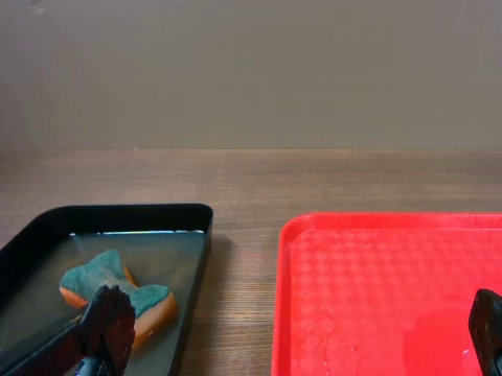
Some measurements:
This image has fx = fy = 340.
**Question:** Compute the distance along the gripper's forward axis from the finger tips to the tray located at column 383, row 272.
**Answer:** Along the gripper's pointing direction, the tray located at column 383, row 272 lies ahead of the fingertips by 202 millimetres.

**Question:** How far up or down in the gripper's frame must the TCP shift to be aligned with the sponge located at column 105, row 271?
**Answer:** The TCP, moving up or down in the end effector's frame to center on the sponge located at column 105, row 271, needs to go 118 millimetres down.

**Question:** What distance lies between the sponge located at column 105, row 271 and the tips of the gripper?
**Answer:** The Euclidean distance from the gripper fingertips to the sponge located at column 105, row 271 is 258 millimetres.

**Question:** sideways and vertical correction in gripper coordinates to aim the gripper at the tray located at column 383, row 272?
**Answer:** To center the tray located at column 383, row 272 on the tool axis, the gripper moves 83 millimetres to the right and 155 millimetres down.

